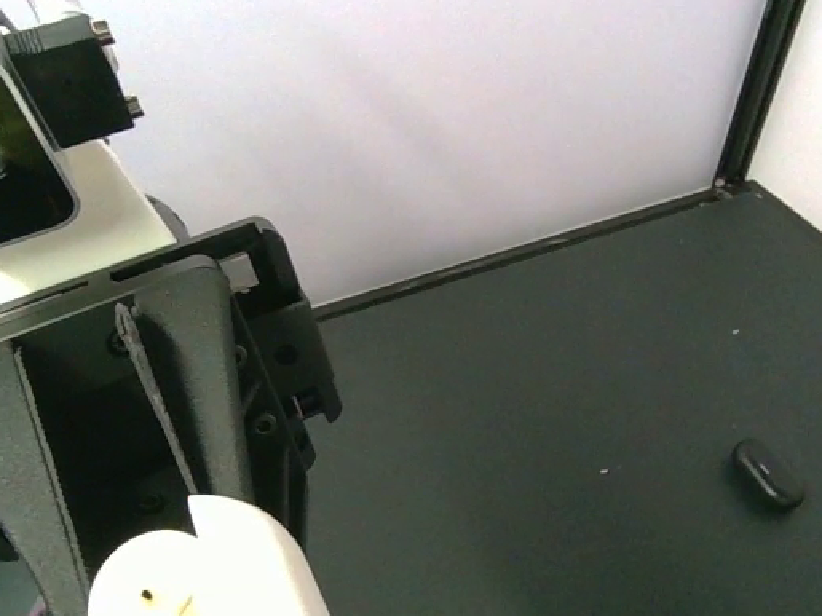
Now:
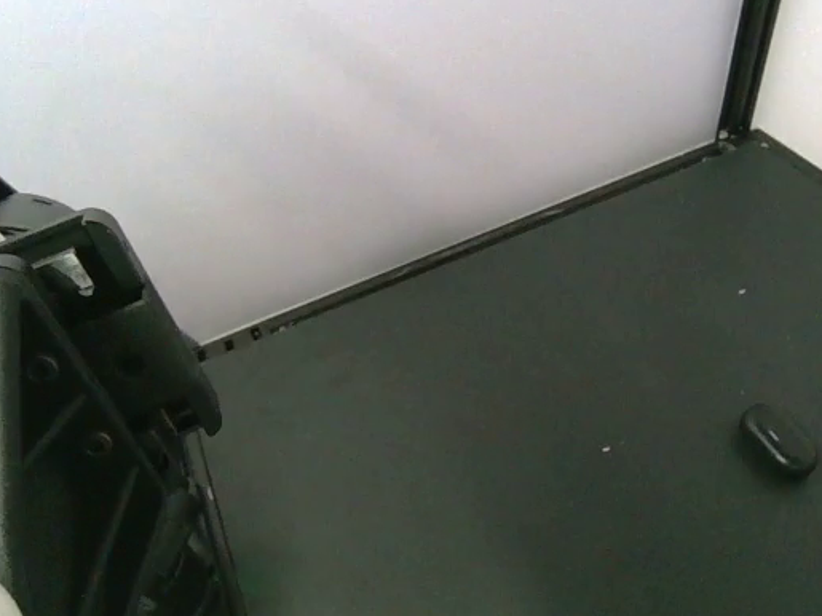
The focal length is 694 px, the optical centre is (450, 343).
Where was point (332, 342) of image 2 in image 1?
[339, 350]
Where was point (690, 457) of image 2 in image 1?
[683, 484]
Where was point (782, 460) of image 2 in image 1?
[772, 493]
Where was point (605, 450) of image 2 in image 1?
[603, 473]
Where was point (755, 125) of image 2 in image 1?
[751, 176]
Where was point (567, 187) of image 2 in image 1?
[569, 220]
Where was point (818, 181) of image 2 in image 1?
[807, 234]
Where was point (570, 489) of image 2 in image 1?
[569, 507]
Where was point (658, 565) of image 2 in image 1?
[651, 585]
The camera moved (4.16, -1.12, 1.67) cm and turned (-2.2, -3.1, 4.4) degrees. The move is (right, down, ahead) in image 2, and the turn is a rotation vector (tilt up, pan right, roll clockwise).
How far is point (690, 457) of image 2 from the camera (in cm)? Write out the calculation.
Match in image 1: (683, 484)
Lens distortion: small
Corrected for the turn = (683, 484) rotated by (2.2, 3.1, -4.4) degrees = (733, 439)
Parallax in x = 733 - 690 = 43 px
Pixels from centre = 733 - 450 = 283 px
Depth = (focal length × move right - pixels from centre × move ahead) / parallax = (694 × 4.16 - 283 × 1.67) / 43 = (2887.04 - 472.61) / 43 = 2414.43 / 43 = 56.1 cm
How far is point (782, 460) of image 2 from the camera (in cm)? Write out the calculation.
Match in image 1: (772, 493)
Lens distortion: small
Corrected for the turn = (772, 493) rotated by (2.2, 3.1, -4.4) degrees = (826, 442)
Parallax in x = 826 - 782 = 44 px
Pixels from centre = 826 - 450 = 376 px
Depth = (focal length × move right - pixels from centre × move ahead) / parallax = (694 × 4.16 - 376 × 1.67) / 44 = (2887.04 - 627.92) / 44 = 2259.12 / 44 = 51.3 cm
